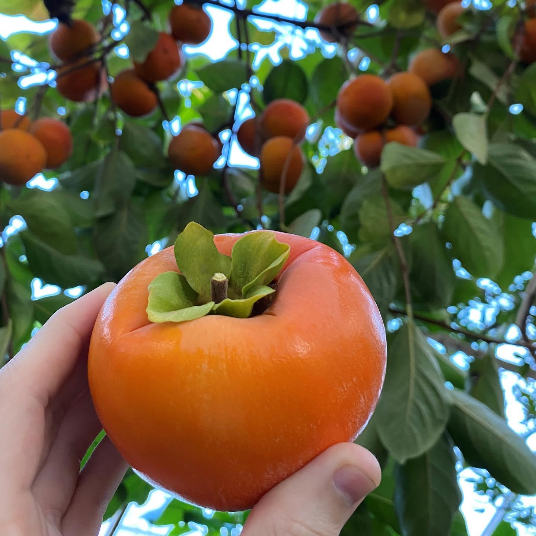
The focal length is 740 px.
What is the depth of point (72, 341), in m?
0.264
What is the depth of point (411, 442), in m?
0.271
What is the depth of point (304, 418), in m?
0.204
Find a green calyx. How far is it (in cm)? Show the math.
Location: (216, 276)
Edge pixels: (148, 300), (290, 249)
Span in the image = sqrt((290 - 148)^2 + (300 - 249)^2) = 151 px
Actual span: about 4.6 cm
Distance from the camera = focal length * actual span / span in the image = 740 * 4.6 / 151 = 22.5 cm
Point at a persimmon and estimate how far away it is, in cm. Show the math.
Location: (238, 376)
Edge pixels: (101, 421), (382, 328)
Span in the image = sqrt((382 - 101)^2 + (421 - 328)^2) = 296 px
Actual span: about 8.3 cm
Distance from the camera = focal length * actual span / span in the image = 740 * 8.3 / 296 = 20.8 cm
